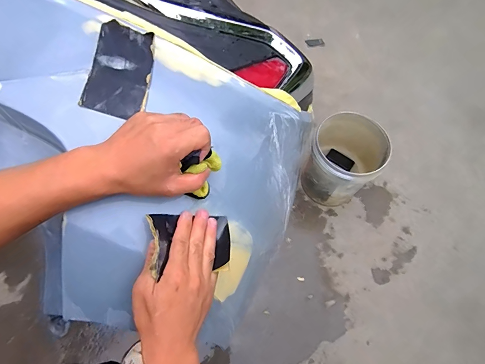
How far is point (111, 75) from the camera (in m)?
0.38
